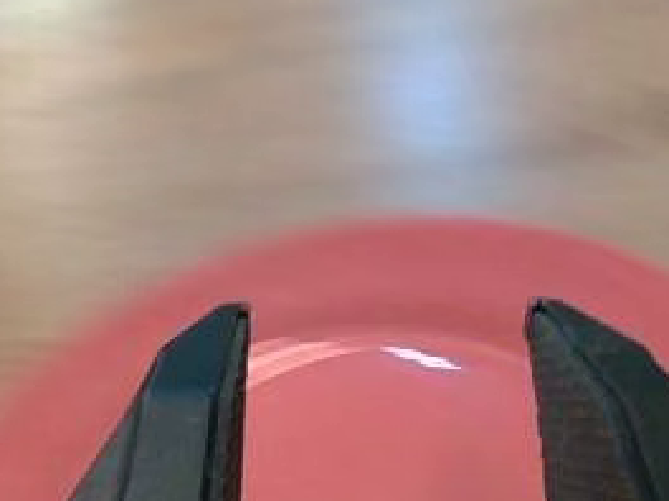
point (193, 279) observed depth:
29.7cm
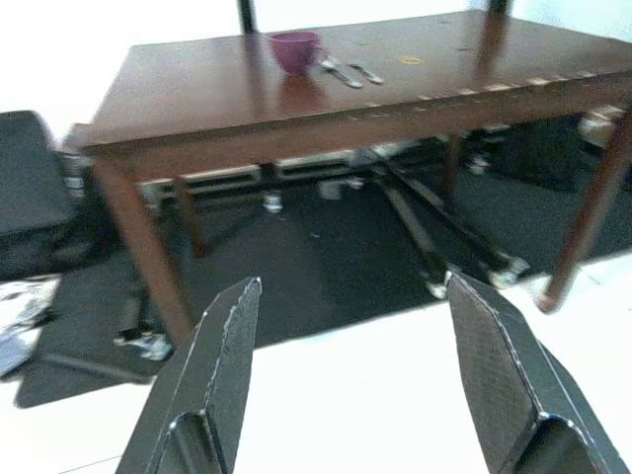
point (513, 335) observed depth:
8.0cm
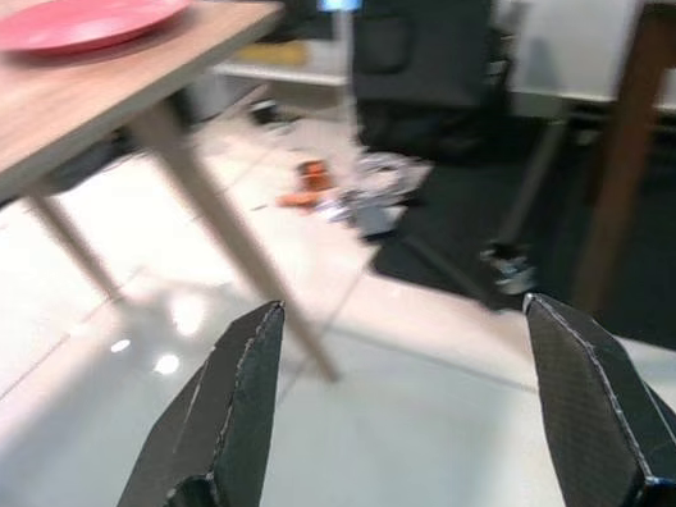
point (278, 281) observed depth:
73.3cm
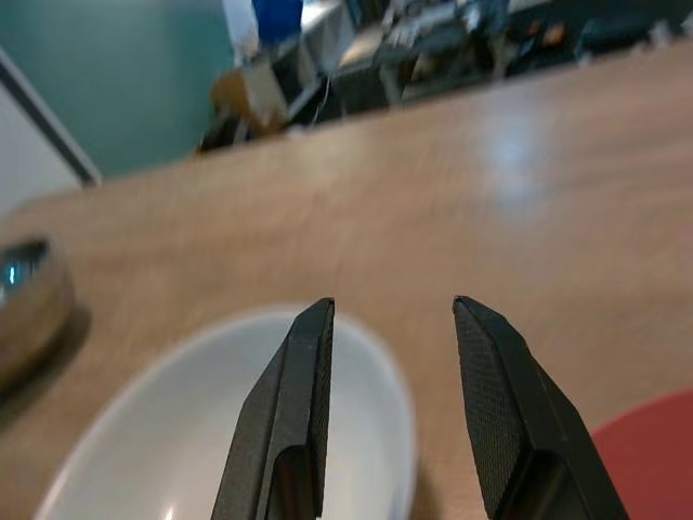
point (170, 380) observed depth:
19.7cm
